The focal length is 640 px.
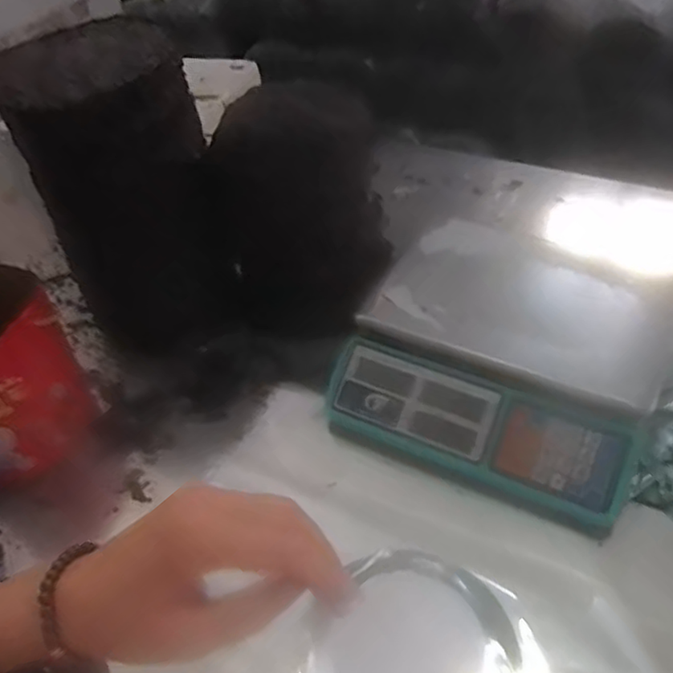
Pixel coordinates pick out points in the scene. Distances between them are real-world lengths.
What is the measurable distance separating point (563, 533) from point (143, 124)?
59.3 cm

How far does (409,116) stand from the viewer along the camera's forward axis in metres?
1.679

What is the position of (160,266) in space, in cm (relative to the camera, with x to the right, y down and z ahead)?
(-22.4, -9.0, 83.4)

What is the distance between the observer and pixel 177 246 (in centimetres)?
81.7

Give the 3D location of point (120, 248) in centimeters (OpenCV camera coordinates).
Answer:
(-27.2, -11.1, 82.5)

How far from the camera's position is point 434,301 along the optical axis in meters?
0.730

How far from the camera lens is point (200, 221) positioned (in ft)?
2.614

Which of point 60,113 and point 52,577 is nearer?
point 52,577

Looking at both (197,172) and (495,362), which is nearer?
(495,362)

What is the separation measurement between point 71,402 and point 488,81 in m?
1.273

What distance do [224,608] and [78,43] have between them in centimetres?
66.8

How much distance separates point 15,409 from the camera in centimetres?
67.1

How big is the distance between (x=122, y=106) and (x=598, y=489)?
0.601 metres

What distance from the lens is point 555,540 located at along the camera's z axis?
607mm

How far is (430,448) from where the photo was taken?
26.65 inches

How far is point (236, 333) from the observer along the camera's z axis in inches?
34.33

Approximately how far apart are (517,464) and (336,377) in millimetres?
216

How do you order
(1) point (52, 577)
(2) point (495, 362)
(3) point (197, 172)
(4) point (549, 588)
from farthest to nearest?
(3) point (197, 172)
(2) point (495, 362)
(4) point (549, 588)
(1) point (52, 577)

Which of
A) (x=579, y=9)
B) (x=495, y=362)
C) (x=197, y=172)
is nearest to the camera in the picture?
(x=495, y=362)

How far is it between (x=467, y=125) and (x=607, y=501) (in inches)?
49.79

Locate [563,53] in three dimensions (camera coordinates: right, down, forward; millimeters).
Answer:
(521, -650, 1443)

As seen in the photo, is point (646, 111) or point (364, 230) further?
point (646, 111)

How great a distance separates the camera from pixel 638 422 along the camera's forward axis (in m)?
0.610
